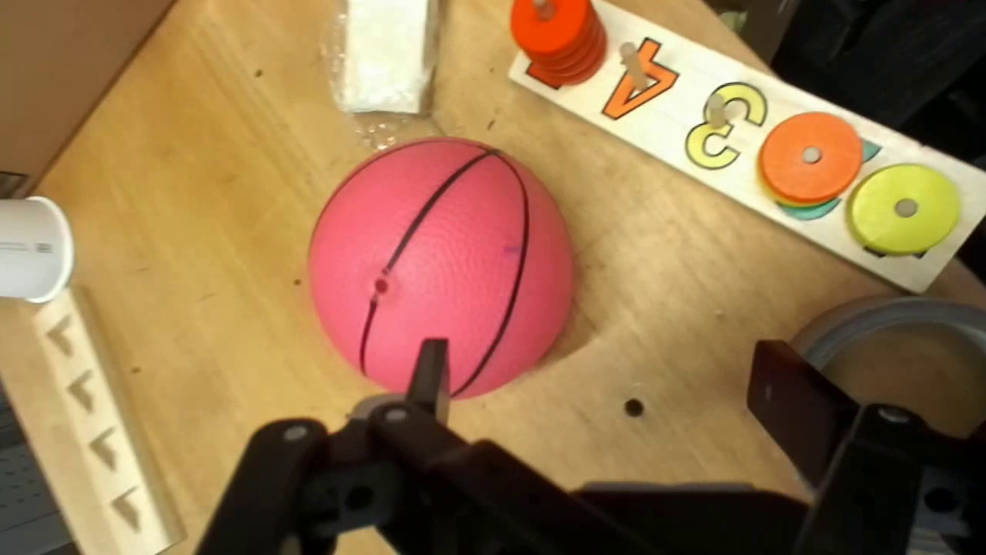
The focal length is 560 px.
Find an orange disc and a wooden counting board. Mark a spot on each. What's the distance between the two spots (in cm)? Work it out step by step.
Orange disc: at (813, 145), depth ≈ 22.6 cm
Wooden counting board: at (847, 182), depth ≈ 22.3 cm
Difference in the image plane ≈ 1.9 cm
Depth difference = 22.6 − 22.3 = 0.3 cm
Distance = √(difference in the image plane² + depth difference²) = √(1.9² + 0.3²) = 1.9 cm
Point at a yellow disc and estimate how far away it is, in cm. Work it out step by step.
Pixel: (905, 205)
Edge pixels: (903, 164), (903, 254)
Span in the image = 254 − 164 = 90 px
Physical span ≈ 3.6 cm
Depth = focal length × physical span / span in the image = 560 × 3.6 / 90 = 22.4 cm
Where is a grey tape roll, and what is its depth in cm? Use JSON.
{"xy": [864, 317], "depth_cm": 20.7}
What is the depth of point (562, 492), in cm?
8.7
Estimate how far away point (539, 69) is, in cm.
29.0
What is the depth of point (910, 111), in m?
1.00
